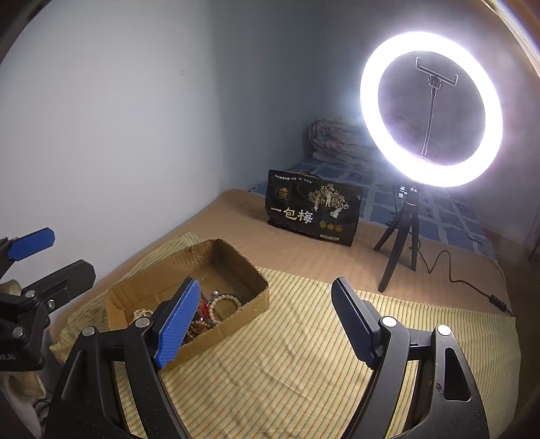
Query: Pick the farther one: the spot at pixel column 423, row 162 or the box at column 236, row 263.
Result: box at column 236, row 263
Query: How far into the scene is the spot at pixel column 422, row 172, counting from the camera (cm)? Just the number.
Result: 26.1
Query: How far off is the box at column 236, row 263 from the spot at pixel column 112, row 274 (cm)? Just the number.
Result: 32.1
